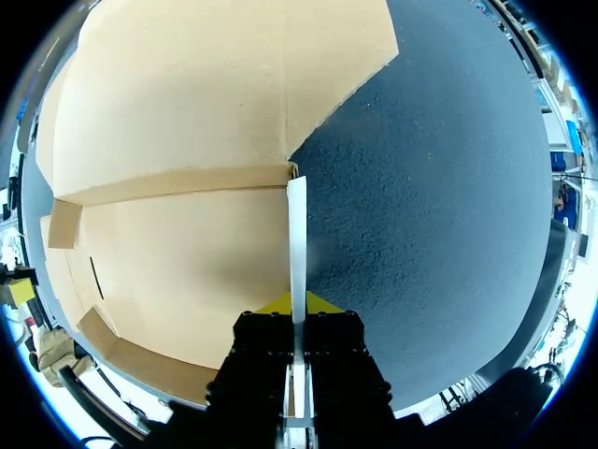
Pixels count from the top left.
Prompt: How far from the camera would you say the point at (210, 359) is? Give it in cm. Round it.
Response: Approx. 11 centimeters

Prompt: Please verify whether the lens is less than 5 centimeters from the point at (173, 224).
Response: No

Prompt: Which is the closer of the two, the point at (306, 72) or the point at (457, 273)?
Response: The point at (306, 72)

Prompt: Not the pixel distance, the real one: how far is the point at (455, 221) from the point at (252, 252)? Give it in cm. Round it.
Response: Approx. 13 centimeters

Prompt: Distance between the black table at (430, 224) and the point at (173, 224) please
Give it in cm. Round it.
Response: Approx. 16 centimeters

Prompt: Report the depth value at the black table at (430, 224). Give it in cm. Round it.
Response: Approx. 11 centimeters

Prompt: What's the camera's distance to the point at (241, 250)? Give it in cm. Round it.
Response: Approx. 10 centimeters

